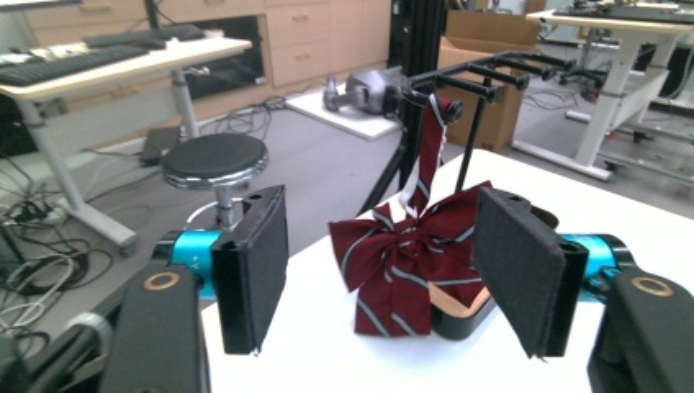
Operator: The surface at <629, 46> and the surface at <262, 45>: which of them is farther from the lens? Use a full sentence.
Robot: Comparing the surface at <629, 46> with the surface at <262, 45>, the object at greater depth is the surface at <262, 45>.
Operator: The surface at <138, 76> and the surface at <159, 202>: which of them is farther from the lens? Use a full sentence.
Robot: Comparing the surface at <138, 76> with the surface at <159, 202>, the object at greater depth is the surface at <159, 202>.
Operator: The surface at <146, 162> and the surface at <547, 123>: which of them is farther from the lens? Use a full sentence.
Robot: Comparing the surface at <146, 162> with the surface at <547, 123>, the object at greater depth is the surface at <547, 123>.
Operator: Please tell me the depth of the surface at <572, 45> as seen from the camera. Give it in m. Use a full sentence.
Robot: The surface at <572, 45> lies at roughly 3.83 meters from the camera.
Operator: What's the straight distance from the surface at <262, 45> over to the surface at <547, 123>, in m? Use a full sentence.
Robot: Going straight from the surface at <262, 45> to the surface at <547, 123> covers 2.03 meters.
